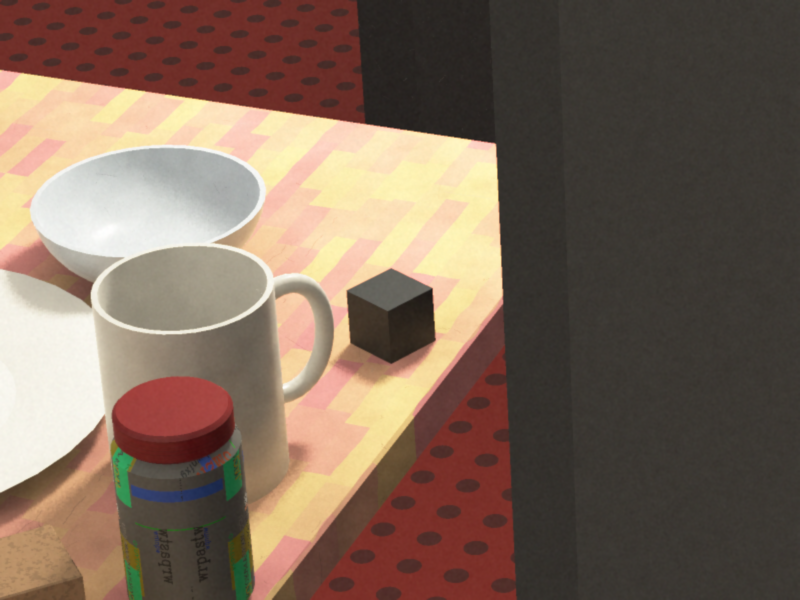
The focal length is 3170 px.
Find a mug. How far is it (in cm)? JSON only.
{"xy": [214, 351], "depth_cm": 150.6}
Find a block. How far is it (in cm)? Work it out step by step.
Pixel: (391, 315)
Opposite edges: (388, 270), (394, 362)
Size in pixels = √((394 - 388)² + (362 - 270)²) = 92 px
Physical size ≈ 5.1 cm
Depth = focal length × physical size / size in pixels = 3170 × 5.1 / 92 = 175.7 cm
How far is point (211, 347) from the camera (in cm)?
150.4
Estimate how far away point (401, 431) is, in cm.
160.9
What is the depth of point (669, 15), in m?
0.93
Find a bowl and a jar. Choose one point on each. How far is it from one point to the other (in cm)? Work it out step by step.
Bowl: at (145, 204), depth ≈ 180.3 cm
Jar: at (181, 492), depth ≈ 142.5 cm
Gap in the image plane ≈ 14.9 cm
Depth gap = 180.3 - 142.5 = 37.8 cm
Straight-line distance = √(gap in the image plane² + depth gap²) = √(14.9² + 37.8²) = 40.6 cm
